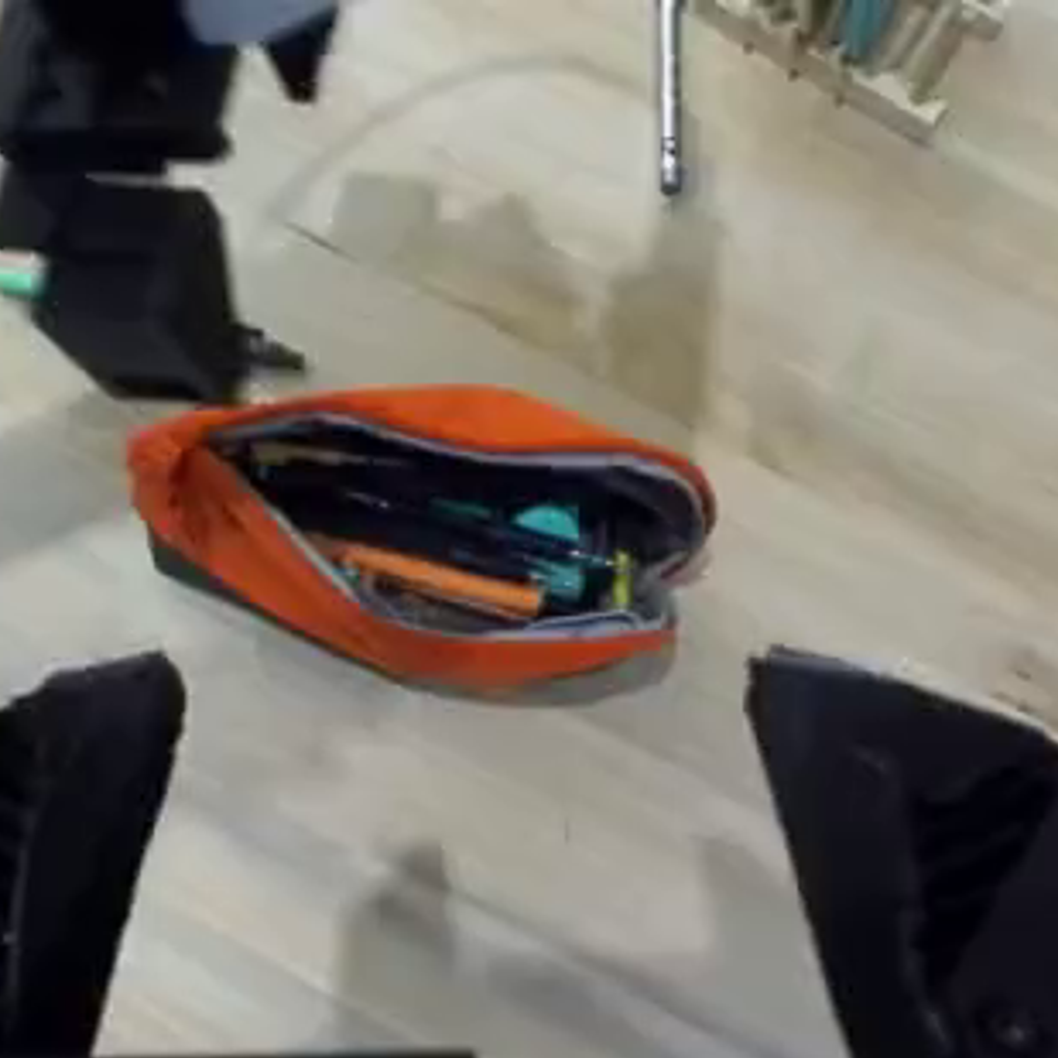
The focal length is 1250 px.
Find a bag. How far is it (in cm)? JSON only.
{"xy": [426, 529], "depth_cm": 50.4}
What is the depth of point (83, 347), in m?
0.323
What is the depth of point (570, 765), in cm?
51.8
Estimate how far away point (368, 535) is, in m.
0.503
